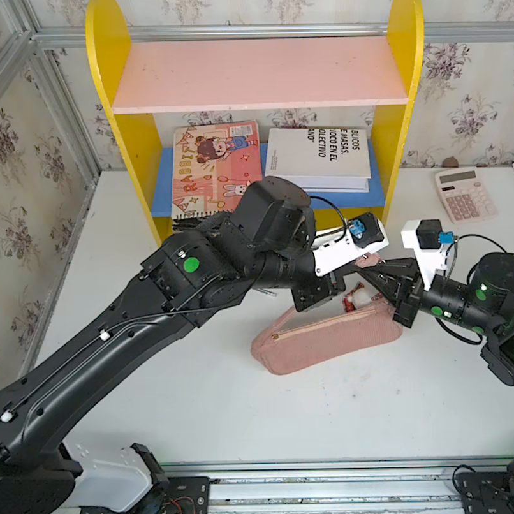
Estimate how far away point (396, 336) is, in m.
0.807
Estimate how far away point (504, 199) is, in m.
1.164
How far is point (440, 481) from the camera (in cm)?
77.9
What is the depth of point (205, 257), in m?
0.443
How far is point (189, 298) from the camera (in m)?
0.417
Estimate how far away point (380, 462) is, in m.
0.813
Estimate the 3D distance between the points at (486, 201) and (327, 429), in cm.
65.8
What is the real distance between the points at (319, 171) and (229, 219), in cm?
51.6
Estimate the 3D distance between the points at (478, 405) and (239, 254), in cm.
62.9
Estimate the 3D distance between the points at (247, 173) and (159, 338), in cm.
62.7
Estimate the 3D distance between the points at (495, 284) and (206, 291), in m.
0.338
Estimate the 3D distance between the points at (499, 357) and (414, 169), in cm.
75.2
